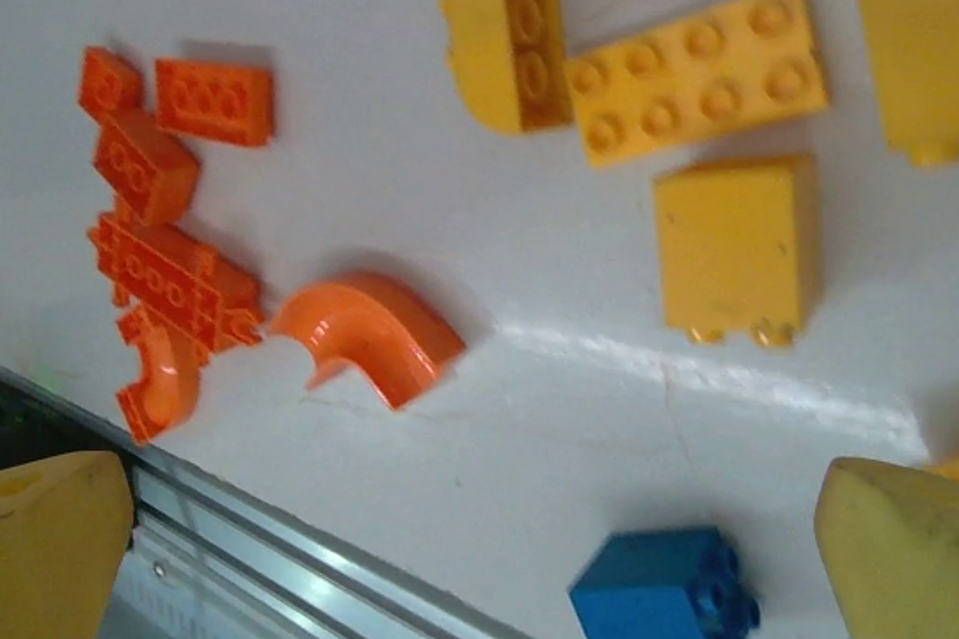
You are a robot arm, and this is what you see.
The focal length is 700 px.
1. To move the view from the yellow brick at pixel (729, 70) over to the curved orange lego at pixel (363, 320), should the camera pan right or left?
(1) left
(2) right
1
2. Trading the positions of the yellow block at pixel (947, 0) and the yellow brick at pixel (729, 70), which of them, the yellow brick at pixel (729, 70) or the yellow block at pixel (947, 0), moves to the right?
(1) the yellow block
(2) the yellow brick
2
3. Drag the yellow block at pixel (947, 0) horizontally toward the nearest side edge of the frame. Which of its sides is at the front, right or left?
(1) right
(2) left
1
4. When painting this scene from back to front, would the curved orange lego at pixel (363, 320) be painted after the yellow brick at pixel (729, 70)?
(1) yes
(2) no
2
